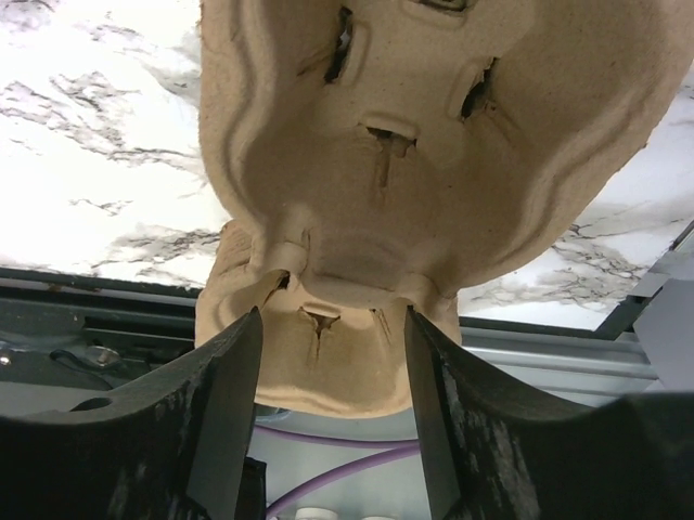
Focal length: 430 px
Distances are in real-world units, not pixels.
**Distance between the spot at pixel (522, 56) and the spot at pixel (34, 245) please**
About 0.271 m

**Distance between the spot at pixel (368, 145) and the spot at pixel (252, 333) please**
About 0.072 m

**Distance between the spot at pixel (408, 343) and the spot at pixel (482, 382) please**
About 0.052 m

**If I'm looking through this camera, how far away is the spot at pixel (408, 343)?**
About 0.134 m

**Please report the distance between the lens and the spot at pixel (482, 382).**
About 0.082 m

